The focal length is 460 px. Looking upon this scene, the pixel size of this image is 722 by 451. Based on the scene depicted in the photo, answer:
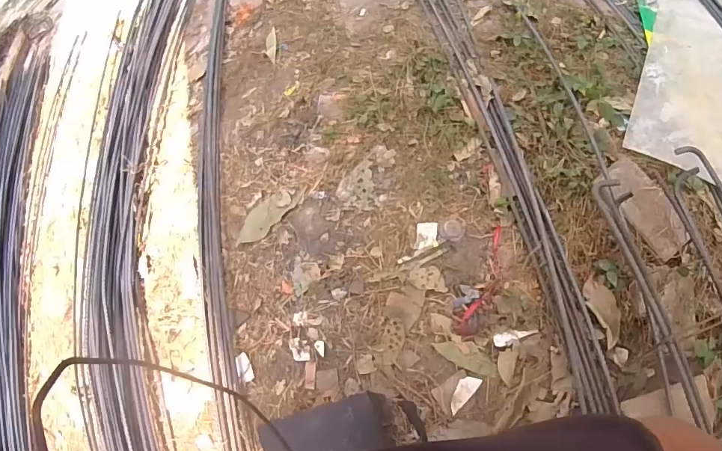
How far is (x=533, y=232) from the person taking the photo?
2.600 ft

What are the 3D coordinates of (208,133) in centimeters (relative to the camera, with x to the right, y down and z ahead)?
(-38.8, -23.7, 111.4)

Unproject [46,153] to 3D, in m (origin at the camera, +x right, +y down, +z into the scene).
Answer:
(-1.128, -0.286, 1.352)

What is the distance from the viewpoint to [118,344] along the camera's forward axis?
3.017ft

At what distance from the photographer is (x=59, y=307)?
1052mm

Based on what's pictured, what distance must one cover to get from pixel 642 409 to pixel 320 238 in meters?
0.675

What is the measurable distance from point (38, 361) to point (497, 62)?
1.385 meters

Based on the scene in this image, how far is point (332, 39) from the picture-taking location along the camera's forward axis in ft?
3.683

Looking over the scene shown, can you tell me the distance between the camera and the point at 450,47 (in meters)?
1.012

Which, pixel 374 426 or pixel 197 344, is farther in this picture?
pixel 197 344

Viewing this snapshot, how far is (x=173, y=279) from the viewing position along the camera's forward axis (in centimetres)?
99.7

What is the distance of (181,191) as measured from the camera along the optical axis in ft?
3.608

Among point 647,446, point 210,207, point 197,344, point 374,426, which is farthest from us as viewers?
point 210,207

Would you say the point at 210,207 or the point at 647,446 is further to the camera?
the point at 210,207

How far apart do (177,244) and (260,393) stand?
42.1 centimetres

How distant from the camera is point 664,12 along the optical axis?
0.909 meters

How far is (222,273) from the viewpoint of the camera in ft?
3.128

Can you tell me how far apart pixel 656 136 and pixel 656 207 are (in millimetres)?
166

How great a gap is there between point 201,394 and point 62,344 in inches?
18.97

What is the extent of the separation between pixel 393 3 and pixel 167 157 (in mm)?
709

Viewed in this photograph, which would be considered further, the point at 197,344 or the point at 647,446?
the point at 197,344

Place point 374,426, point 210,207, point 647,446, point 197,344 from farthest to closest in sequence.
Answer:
point 210,207 → point 197,344 → point 374,426 → point 647,446

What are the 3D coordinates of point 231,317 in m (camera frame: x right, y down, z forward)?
(-0.268, 0.182, 0.908)
